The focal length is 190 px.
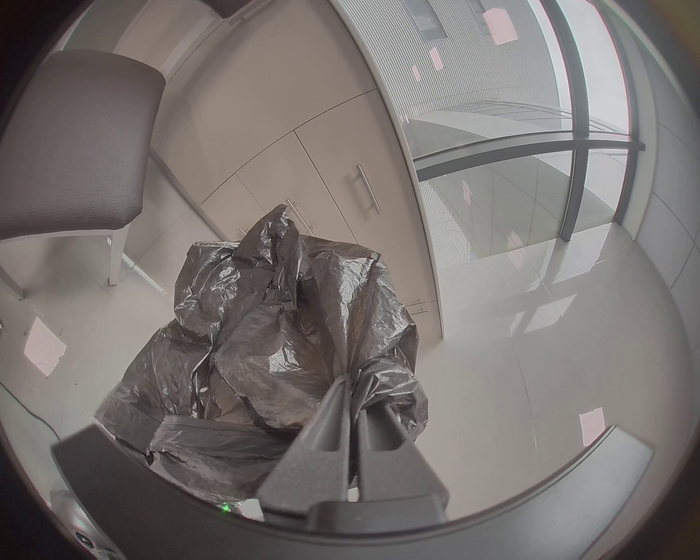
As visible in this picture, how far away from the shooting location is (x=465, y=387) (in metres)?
0.84

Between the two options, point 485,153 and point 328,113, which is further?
point 485,153

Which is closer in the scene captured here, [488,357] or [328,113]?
[328,113]

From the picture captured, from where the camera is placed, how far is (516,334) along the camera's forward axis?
0.87 meters

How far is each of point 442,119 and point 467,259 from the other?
98.3 centimetres

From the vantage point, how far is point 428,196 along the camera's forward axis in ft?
3.12

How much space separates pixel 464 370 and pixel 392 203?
3.221 feet

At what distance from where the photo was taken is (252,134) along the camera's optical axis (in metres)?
0.38

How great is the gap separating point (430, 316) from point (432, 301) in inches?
5.24

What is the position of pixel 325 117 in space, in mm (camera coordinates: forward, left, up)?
(354, 58, 380)

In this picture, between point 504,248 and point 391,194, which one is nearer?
point 391,194

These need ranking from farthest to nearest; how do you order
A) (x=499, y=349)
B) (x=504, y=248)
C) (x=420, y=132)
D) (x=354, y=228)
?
(x=504, y=248) > (x=499, y=349) > (x=420, y=132) > (x=354, y=228)

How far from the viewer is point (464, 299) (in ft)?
3.89

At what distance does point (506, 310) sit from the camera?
986 mm

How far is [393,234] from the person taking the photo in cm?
58.6

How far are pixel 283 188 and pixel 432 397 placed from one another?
118.2 cm

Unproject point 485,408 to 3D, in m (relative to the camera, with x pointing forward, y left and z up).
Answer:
(0.721, -0.698, -0.658)

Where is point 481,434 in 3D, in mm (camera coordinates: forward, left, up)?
(651, -655, -763)

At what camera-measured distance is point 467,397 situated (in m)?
0.80

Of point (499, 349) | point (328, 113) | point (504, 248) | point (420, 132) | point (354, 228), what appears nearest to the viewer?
point (328, 113)

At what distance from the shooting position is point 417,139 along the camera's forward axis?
28.97 inches

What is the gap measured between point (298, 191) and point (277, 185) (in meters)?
0.06

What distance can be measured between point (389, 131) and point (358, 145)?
0.269ft
